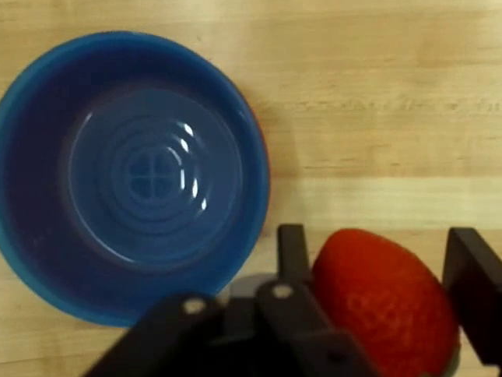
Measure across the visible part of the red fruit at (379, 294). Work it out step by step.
Actual size ~ 5.1 cm
Opposite edges: (328, 238), (446, 368)
Size in pixels = sqrt((446 - 328)**2 + (368 - 238)**2) = 176 px
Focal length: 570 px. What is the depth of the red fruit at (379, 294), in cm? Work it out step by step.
Distance = focal length * actual size / size in pixels = 570 * 5.1 / 176 = 16.5 cm
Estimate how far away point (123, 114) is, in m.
0.27
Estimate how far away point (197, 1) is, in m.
0.28
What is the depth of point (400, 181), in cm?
28.1
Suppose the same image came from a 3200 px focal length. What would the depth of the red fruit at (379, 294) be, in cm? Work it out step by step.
Distance = focal length * actual size / size in pixels = 3200 * 5.1 / 176 = 92.7 cm
